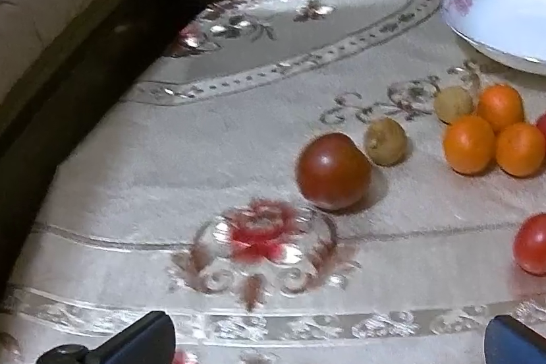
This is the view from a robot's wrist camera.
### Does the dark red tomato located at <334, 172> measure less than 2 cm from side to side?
no

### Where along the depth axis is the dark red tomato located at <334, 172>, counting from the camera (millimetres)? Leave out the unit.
255

